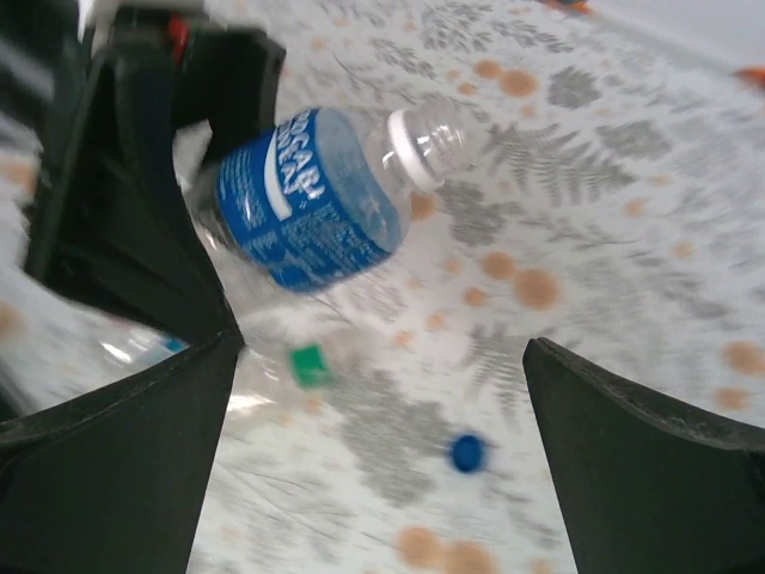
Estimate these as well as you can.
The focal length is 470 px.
From the spot where the gripper fingertips meet, where is the labelled bottle? I want three numbers in centimetres, along the camera axes x forward, y left, z up.
Answer:
(1.0, 2.7, 4.7)
